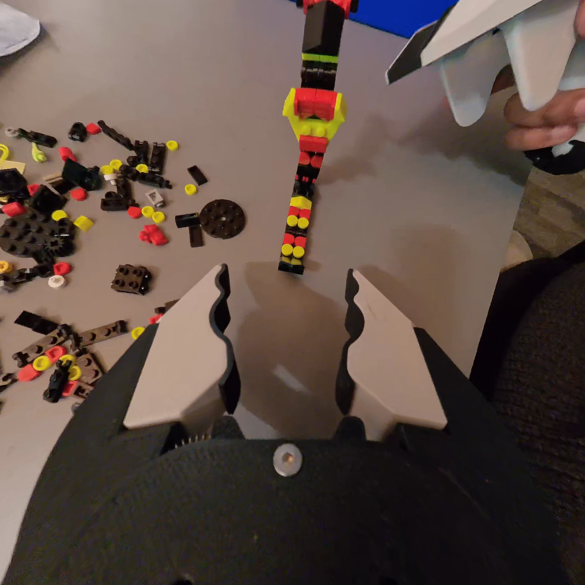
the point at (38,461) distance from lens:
12.6 centimetres.
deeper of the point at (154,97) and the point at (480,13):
The point at (154,97).
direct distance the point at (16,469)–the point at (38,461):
1.0 centimetres.
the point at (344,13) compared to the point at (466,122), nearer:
The point at (344,13).
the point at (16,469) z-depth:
12.4 centimetres.
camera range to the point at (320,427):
14.9 centimetres.
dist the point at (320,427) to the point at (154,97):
28.7 centimetres.
